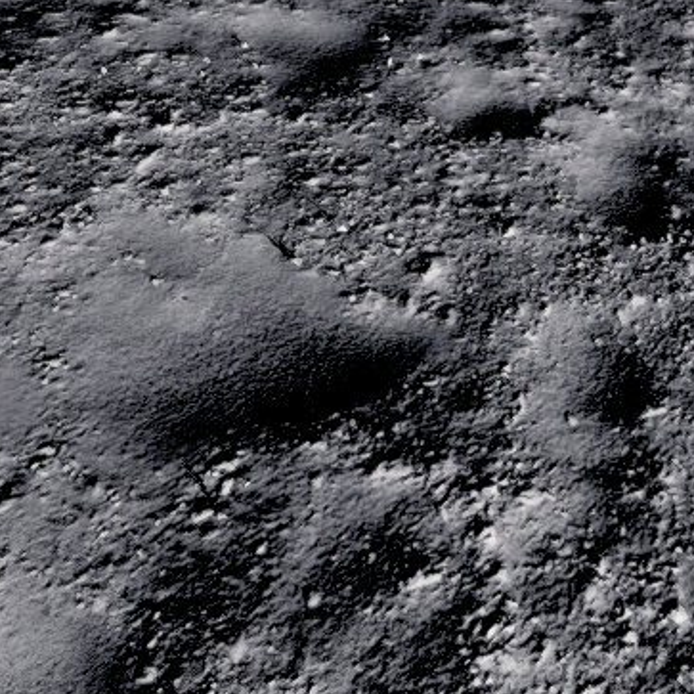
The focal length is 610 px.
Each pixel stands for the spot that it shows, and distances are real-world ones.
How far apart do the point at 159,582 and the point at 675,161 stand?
12.5ft

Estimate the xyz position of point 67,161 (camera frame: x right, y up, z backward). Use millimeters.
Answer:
(-1437, 947, -3217)

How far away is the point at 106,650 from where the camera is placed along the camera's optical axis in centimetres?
187

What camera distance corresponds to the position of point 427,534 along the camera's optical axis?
2.21 meters

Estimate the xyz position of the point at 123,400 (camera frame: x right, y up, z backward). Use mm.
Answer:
(-876, -217, -2399)

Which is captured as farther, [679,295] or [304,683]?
[679,295]

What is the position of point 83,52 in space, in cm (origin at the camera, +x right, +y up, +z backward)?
(-161, 178, -384)

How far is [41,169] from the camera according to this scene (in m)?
3.16

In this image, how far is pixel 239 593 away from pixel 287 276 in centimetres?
146

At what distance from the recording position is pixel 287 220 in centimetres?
314

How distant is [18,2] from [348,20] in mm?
2185

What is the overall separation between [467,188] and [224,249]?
1.42 metres

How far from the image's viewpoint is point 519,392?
264 centimetres

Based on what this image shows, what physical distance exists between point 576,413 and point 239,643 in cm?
164

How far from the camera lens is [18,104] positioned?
346 centimetres

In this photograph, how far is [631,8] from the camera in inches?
205

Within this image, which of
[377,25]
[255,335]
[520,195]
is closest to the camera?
[255,335]

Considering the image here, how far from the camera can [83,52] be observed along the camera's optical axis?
3840 mm

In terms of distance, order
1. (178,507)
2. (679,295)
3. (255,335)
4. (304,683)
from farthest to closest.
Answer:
1. (679,295)
2. (255,335)
3. (178,507)
4. (304,683)

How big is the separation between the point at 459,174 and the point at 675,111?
1.87 metres

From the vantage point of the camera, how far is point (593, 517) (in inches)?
91.4

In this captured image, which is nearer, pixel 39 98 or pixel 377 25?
pixel 39 98

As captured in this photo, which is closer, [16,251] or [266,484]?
[266,484]
